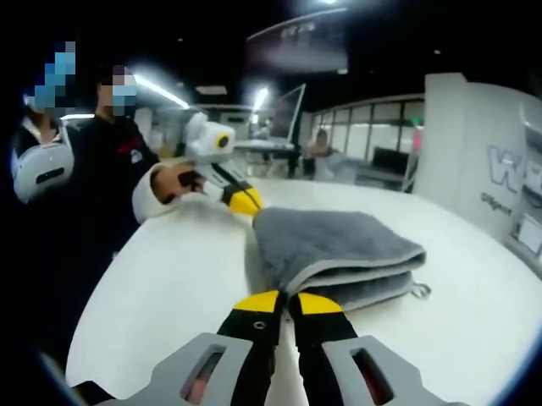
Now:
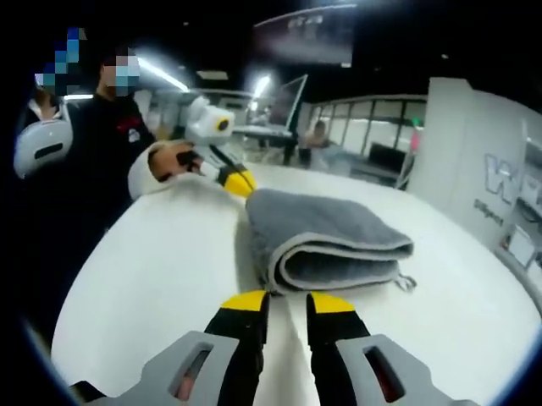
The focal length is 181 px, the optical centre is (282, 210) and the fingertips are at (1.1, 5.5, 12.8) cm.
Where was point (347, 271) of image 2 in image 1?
[363, 290]
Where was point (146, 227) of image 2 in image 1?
[153, 251]
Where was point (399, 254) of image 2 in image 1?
[412, 264]
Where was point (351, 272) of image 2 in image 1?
[366, 290]
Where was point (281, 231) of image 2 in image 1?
[292, 252]
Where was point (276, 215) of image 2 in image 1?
[285, 235]
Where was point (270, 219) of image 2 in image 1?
[279, 240]
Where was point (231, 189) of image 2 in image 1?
[237, 208]
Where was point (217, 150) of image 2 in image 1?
[219, 168]
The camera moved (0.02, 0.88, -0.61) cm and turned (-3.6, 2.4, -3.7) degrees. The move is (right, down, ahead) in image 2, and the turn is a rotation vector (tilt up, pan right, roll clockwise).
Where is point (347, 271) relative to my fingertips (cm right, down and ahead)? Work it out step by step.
Same point in image 1: (363, 290)
Lens distortion: too large to triangulate
Estimated depth ≈ 16.8 cm
Right of the camera ≈ 6.7 cm
Down from the camera ≈ 6.3 cm
From the fingertips = (right, down, depth) - fingertips = (6.7, 6.3, 16.8) - (1.1, 5.5, 12.8) = (5.6, 0.8, 4.0) cm
Is that point where the fingertips would close? no
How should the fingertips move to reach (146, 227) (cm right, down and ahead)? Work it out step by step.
Same point in image 1: (153, 251)
Lens distortion: too large to triangulate
Estimated depth ≈ 18.9 cm
Right of the camera ≈ -17.9 cm
Down from the camera ≈ 2.3 cm
From the fingertips = (right, down, depth) - fingertips = (-17.9, 2.3, 18.9) - (1.1, 5.5, 12.8) = (-19.0, -3.2, 6.1) cm
Is that point where the fingertips would close? no
